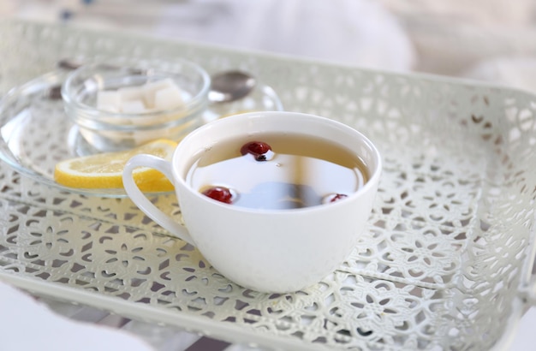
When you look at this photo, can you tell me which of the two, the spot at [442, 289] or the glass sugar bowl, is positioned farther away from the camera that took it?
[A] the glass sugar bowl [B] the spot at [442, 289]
A
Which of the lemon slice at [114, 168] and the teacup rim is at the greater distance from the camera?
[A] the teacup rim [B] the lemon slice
B
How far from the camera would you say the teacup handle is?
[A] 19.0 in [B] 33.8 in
A
